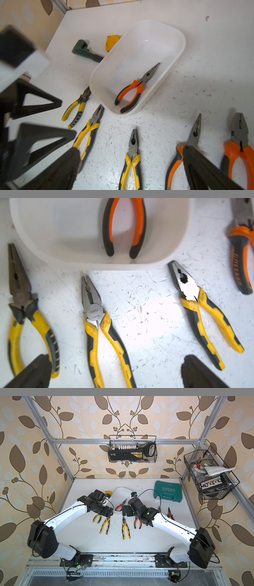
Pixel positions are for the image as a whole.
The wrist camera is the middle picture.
Input: left or right for the storage box at 54,201
Reply in plain English.
Output: For alignment with the storage box at 54,201, the direction of travel is left.
Input: Can you tell how far the storage box at 54,201 is from the camera? Reply in plain English.
Output: The camera sees the storage box at 54,201 at a depth of 18.5 cm.
Input: In the gripper frame, how far must I translate up or down so I'm aligned with the storage box at 54,201? Reply in plain English.
Output: Relative to where the jaws point in the wrist view, the storage box at 54,201 is 8.2 cm up.
